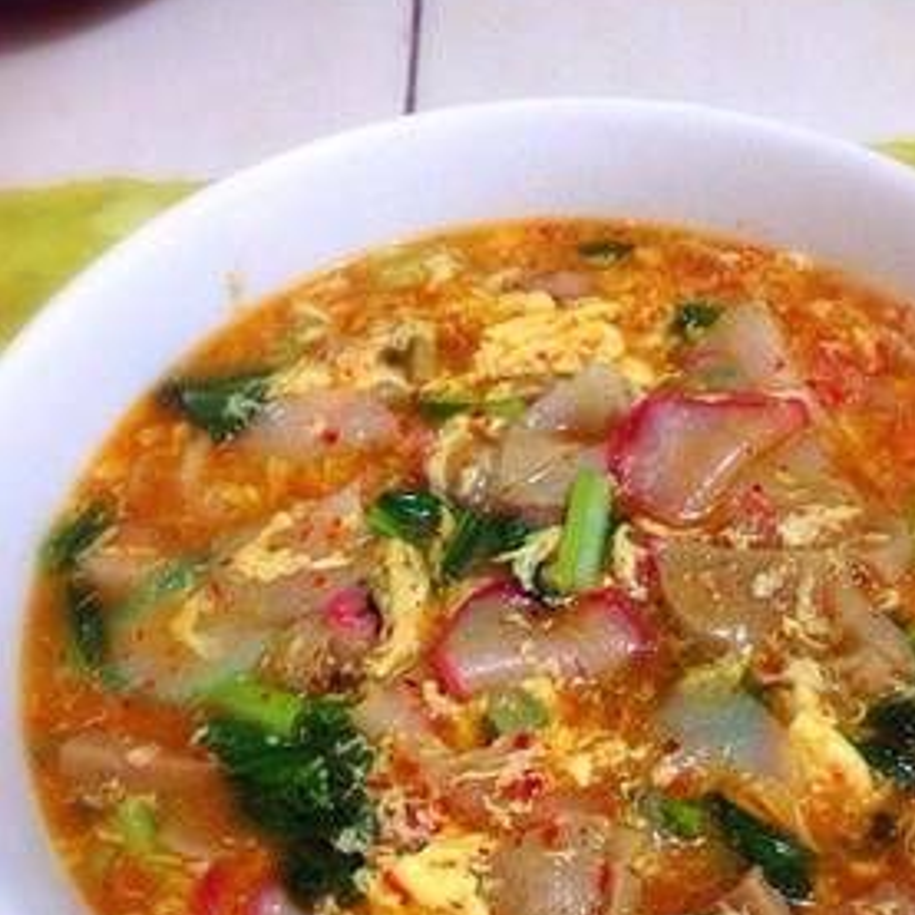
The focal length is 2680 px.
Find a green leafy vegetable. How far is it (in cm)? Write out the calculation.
Location: (298, 781)
Edge pixels: (246, 678), (355, 900)
Size in pixels = √((355 - 246)² + (900 - 678)²) = 247 px
True size ≈ 3.9 cm
Distance = focal length × true size / size in pixels = 2680 × 3.9 / 247 = 42.3 cm
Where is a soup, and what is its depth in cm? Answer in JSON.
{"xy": [563, 678], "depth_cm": 43.2}
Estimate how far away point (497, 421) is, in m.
0.47
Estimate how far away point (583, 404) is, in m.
0.47
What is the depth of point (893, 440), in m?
0.47
